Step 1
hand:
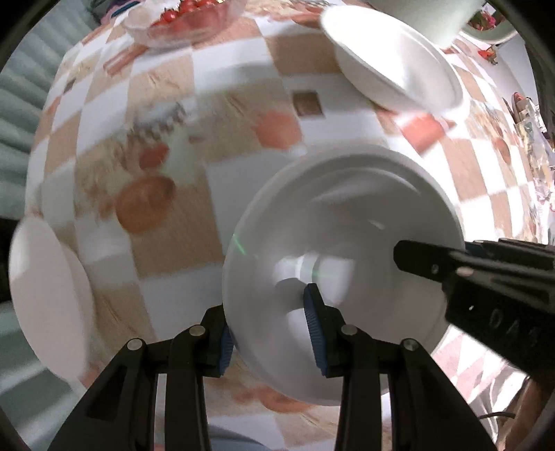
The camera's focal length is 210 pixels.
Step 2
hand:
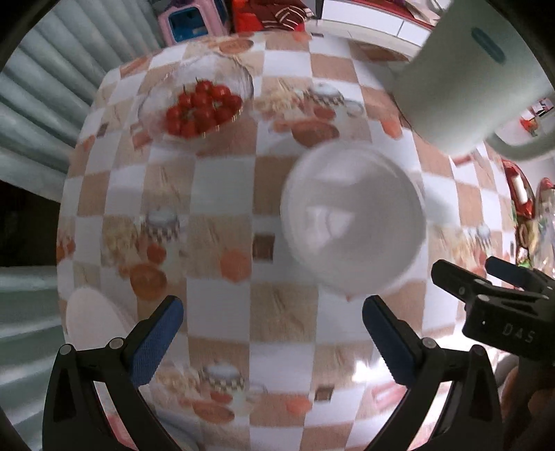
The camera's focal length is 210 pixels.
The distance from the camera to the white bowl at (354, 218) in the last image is 211 millimetres.
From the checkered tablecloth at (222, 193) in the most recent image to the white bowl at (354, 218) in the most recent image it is 141 millimetres.
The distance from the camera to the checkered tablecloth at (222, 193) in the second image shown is 217 millimetres.
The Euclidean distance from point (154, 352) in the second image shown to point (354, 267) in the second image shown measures 177 millimetres.
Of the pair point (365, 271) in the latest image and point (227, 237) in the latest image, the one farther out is point (227, 237) in the latest image.
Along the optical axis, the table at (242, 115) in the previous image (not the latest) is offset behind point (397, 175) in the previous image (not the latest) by 35 millimetres.
